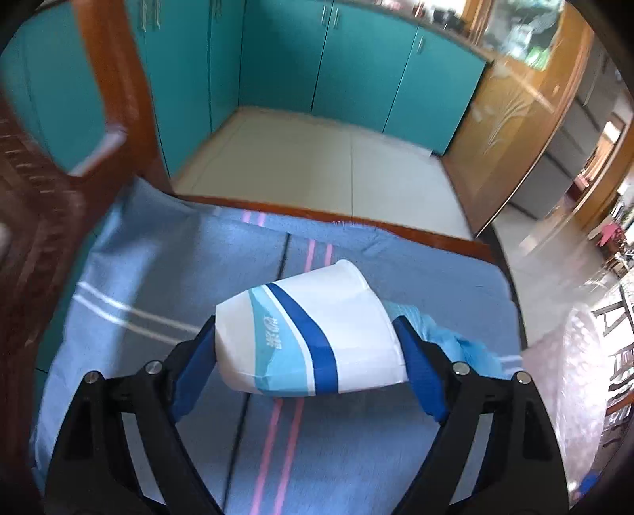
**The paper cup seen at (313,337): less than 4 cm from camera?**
no

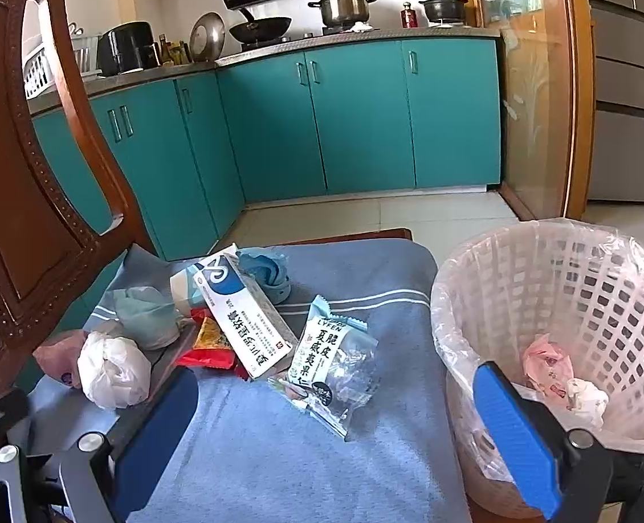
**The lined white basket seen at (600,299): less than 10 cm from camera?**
no

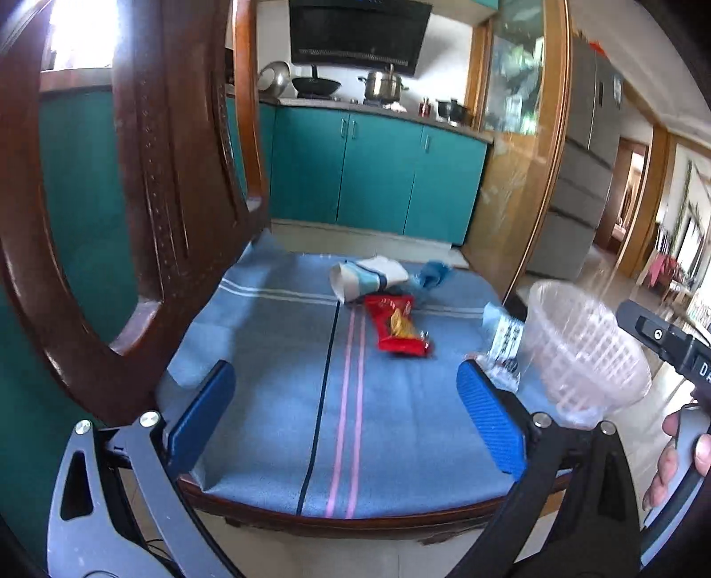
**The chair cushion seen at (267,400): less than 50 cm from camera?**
yes

